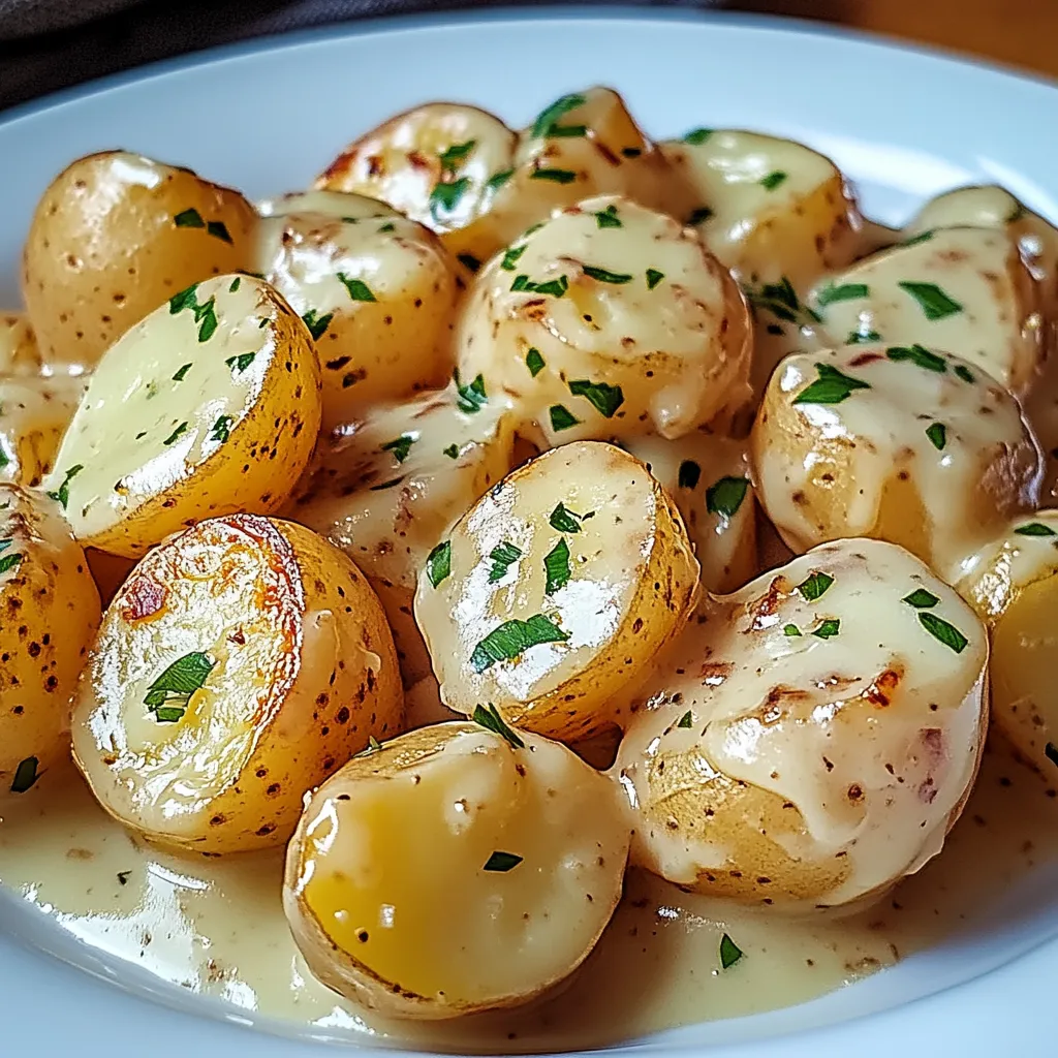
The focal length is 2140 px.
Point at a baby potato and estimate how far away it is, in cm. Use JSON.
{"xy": [810, 734], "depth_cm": 21.5}
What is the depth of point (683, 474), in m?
0.255
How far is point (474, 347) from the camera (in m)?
0.261
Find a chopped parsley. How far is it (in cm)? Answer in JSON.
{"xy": [515, 641], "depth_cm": 23.2}
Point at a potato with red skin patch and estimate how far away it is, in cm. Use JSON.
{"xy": [231, 682], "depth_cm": 22.8}
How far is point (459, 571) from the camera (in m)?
0.240
